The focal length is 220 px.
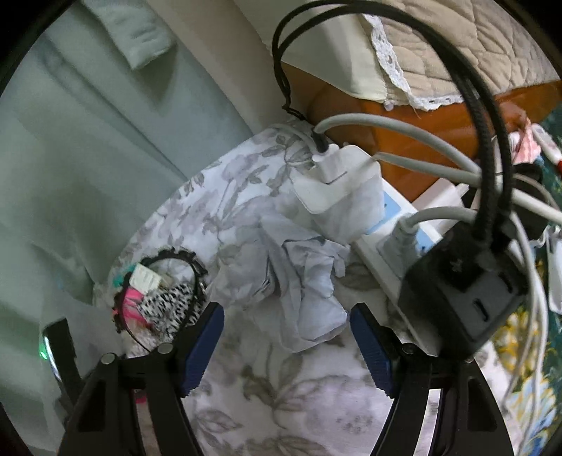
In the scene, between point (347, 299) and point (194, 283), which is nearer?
point (347, 299)

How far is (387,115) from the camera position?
0.375ft

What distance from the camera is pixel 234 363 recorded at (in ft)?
0.556

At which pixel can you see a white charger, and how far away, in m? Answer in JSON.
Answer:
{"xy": [334, 189], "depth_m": 0.102}

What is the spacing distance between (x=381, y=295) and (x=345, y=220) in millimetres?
68

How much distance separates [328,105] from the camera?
16.6 cm

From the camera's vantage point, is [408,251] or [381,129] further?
[381,129]

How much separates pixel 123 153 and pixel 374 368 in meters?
0.348

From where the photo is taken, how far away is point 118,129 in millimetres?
188

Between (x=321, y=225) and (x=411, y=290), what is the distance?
0.202 ft

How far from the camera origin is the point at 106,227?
31.0cm

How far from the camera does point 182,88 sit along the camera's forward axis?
0.200m

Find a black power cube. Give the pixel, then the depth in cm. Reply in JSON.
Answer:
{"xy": [460, 291], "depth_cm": 4.7}

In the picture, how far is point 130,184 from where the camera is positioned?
0.859ft

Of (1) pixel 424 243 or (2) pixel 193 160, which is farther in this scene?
(2) pixel 193 160

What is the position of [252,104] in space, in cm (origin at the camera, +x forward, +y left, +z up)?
(26.9, 4.8, 21.2)

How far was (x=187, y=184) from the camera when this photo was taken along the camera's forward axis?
0.320 meters

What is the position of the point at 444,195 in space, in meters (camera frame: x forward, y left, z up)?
(0.162, -0.154, 0.050)

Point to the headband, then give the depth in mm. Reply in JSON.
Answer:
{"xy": [165, 302], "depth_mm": 198}

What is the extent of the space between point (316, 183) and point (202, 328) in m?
0.090
